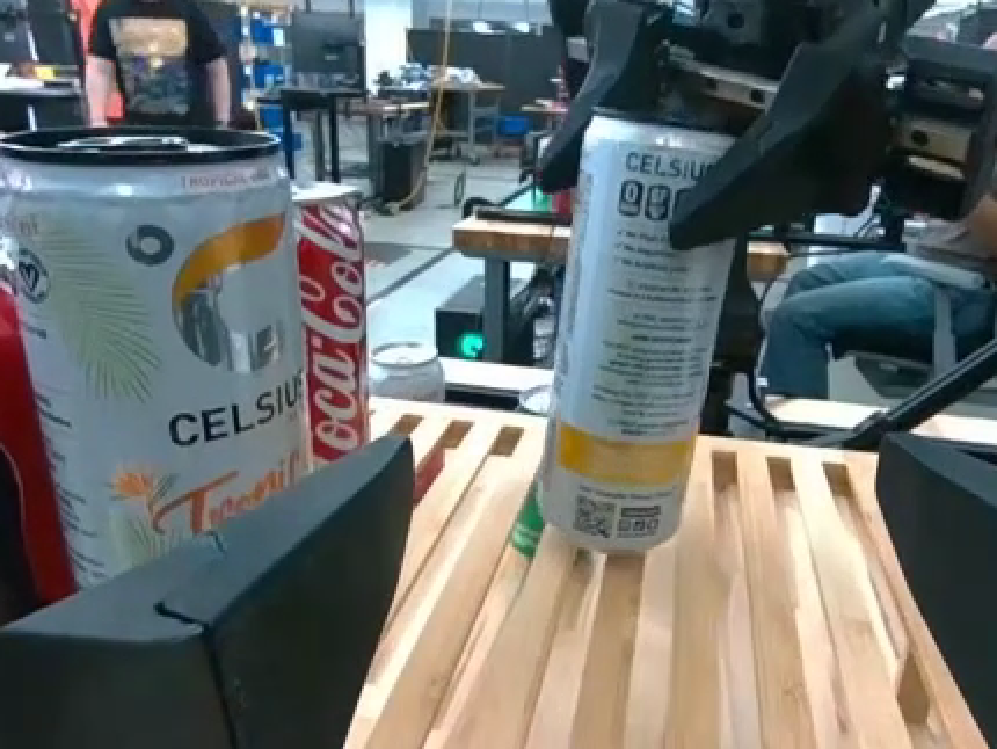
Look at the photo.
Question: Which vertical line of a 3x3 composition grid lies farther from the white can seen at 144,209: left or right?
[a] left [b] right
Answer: b

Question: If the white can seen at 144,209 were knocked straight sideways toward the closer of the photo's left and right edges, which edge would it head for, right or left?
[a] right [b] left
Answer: b

